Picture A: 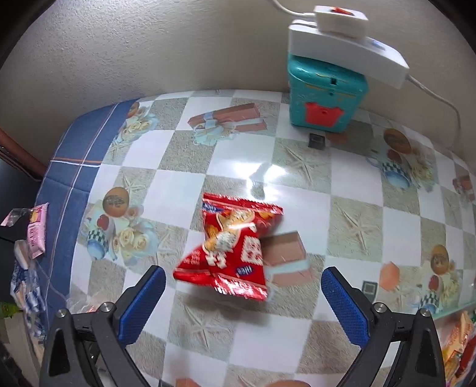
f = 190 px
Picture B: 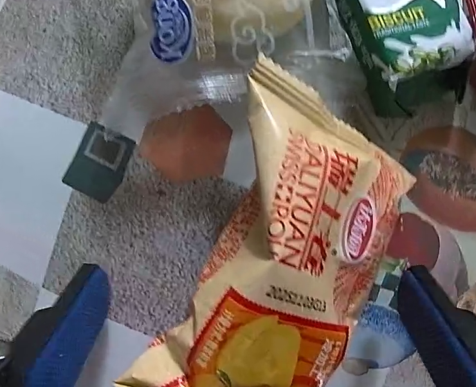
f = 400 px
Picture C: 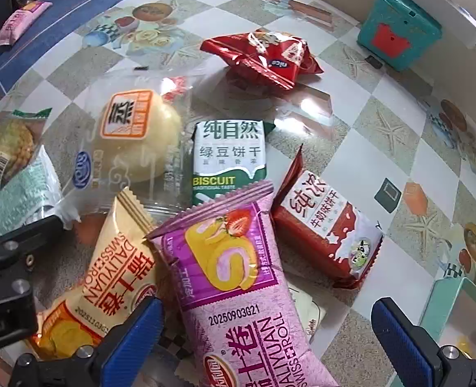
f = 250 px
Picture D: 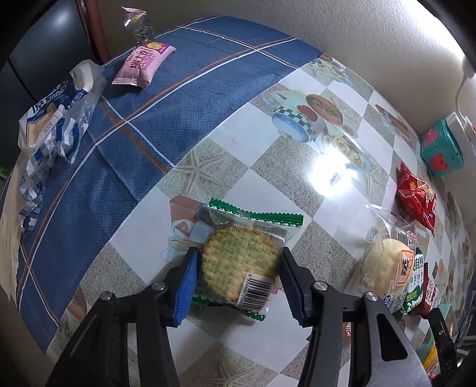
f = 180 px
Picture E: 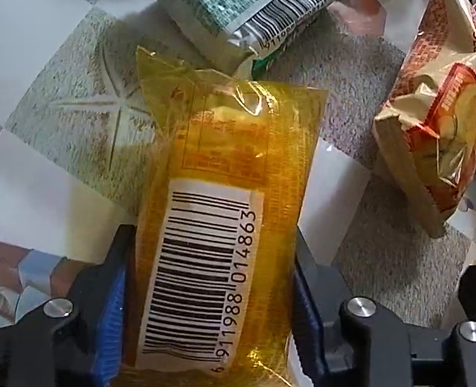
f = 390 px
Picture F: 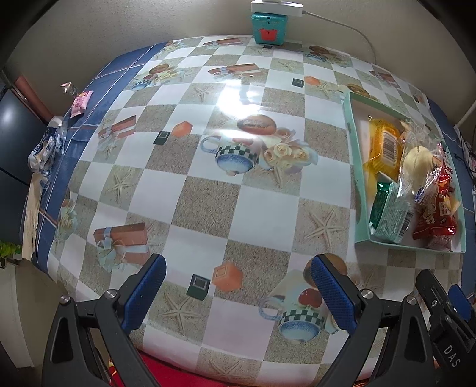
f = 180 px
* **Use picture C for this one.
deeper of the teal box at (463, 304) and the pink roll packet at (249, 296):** the teal box
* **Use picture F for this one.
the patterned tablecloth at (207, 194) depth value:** 201mm
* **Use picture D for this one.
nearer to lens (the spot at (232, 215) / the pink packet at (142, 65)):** the spot at (232, 215)
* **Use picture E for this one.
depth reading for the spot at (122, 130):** 132mm
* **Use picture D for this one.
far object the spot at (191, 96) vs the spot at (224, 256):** the spot at (191, 96)
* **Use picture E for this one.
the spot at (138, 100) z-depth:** 135mm
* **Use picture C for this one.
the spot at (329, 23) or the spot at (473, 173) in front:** the spot at (473, 173)
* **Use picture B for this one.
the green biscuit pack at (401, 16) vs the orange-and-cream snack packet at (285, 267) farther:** the green biscuit pack
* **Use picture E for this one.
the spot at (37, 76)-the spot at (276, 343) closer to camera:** the spot at (276, 343)
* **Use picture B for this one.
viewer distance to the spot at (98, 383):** 127mm
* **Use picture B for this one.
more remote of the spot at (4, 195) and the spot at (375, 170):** the spot at (4, 195)
